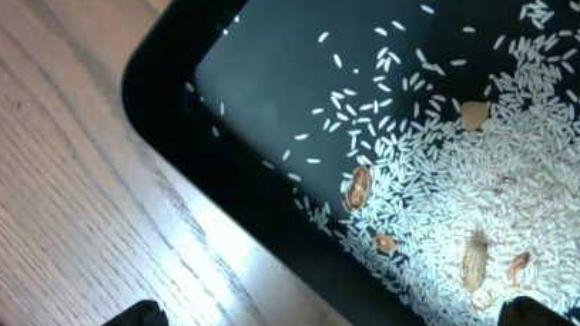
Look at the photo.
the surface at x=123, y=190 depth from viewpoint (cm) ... 25.3
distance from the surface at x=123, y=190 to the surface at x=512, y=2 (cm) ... 21.3
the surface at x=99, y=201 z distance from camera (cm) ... 25.7
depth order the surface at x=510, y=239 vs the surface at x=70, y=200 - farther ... surface at x=70, y=200
